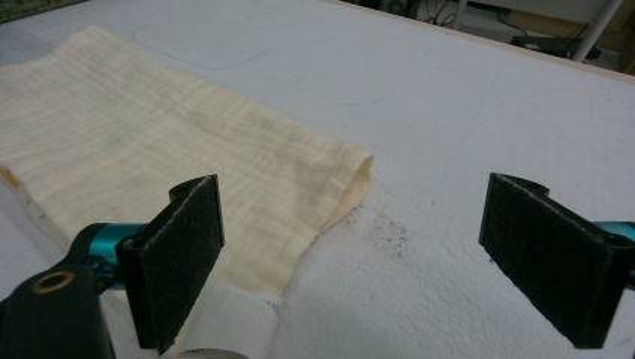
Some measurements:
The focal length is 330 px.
Depth of the point at (596, 54) from the viewer in cm? Answer in a sentence. In this image, the depth of the point at (596, 54) is roughly 183.7 centimetres.
What's the depth of the point at (259, 99) in this frame in cm? Answer in a sentence. In camera coordinates, the point at (259, 99) has a depth of 26.1 centimetres.
Please identify which of the point at (273, 87) and the point at (211, 213) is nearest the camera. Answer in a sentence. Between the point at (273, 87) and the point at (211, 213), the one that comes first in depth is the point at (211, 213).
Along the camera's depth axis, how much farther is the point at (243, 66) than the point at (303, 229) in cm? Answer in a sentence. The depth offset of the point at (243, 66) relative to the point at (303, 229) is 12.6 centimetres.
